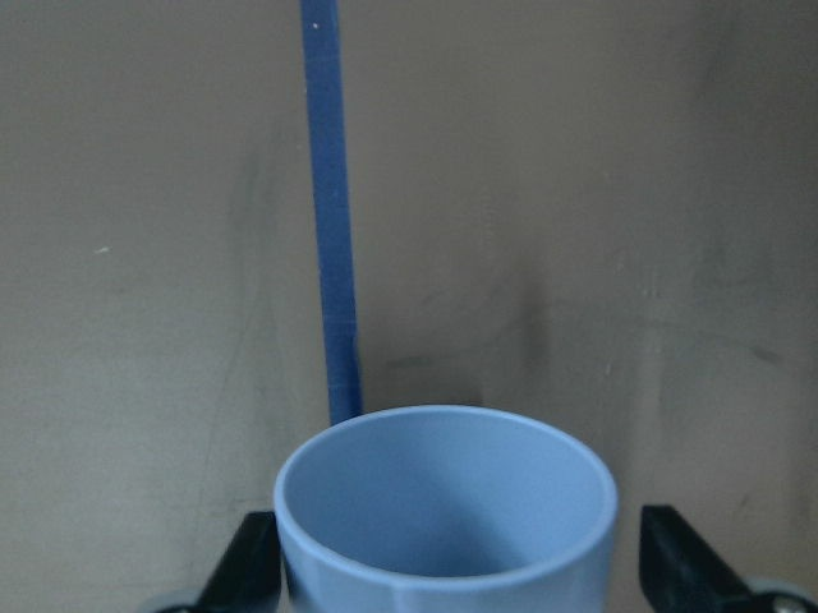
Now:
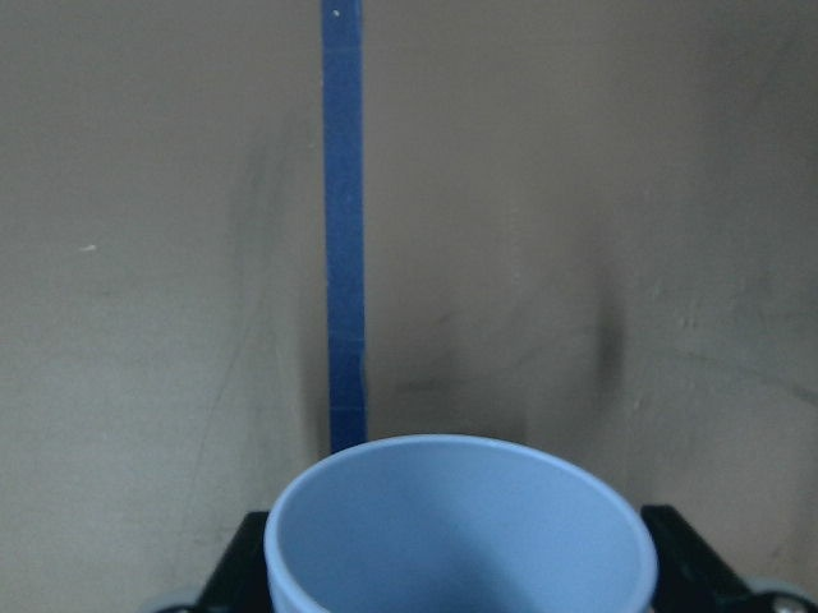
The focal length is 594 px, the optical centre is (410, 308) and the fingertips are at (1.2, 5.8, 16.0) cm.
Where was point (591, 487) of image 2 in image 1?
[565, 444]
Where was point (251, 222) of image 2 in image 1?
[248, 220]
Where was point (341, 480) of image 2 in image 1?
[342, 449]
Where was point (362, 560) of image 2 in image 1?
[362, 519]
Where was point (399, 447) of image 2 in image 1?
[393, 418]
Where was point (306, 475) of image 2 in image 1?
[309, 444]
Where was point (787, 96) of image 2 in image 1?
[732, 79]
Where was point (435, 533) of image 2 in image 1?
[427, 493]
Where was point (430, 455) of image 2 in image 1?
[422, 424]
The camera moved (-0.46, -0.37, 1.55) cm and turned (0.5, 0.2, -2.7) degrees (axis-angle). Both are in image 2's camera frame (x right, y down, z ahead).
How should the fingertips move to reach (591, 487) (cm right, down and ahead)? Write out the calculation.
In image 1: (565, 444)
Lens distortion: small
With the camera's turn undone = (565, 444) rotated by (-0.5, -0.2, 2.7) degrees = (556, 456)
Parallax in x = 556 − 591 = -35 px
Pixels from centre = 556 − 410 = 146 px
Depth = (focal length × move right − pixels from centre × move ahead) / parallax = (594 × (-0.46) − 146 × 1.55) / (-35) = (-273.24 − 226.3) / (-35) = -499.54 / (-35) = 14.3 cm
Right of the camera = (x − centre x) × depth / focal length = (591 − 410) × 14.3 / 594 = 4.4 cm
Down from the camera = (y − centre y) × depth / focal length = (487 − 308) × 14.3 / 594 = 4.3 cm
Offset = (right, down, depth) − fingertips = (4.4, 4.3, 14.3) − (1.2, 5.8, 16.0) = (3.2, -1.5, -1.7) cm
Would the fingertips close on that exact spot? maybe
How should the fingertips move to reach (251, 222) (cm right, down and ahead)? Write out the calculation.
In image 1: (248, 220)
Lens distortion: small
With the camera's turn undone = (248, 220) rotated by (-0.5, -0.2, 2.7) degrees = (250, 218)
Parallax in y = 218 − 222 = -4 px, too small to triangulate
Depth ≈ 15.3 cm
Right of the camera = (x − centre x) × depth / focal length = (251 − 410) × 15.3 / 594 = -4.1 cm
Down from the camera = (y − centre y) × depth / focal length = (222 − 308) × 15.3 / 594 = -2.2 cm
Offset = (right, down, depth) − fingertips = (-4.1, -2.2, 15.3) − (1.2, 5.8, 16.0) = (-5.3, -8.0, -0.7) cm
Would the fingertips close on that exact spot? no
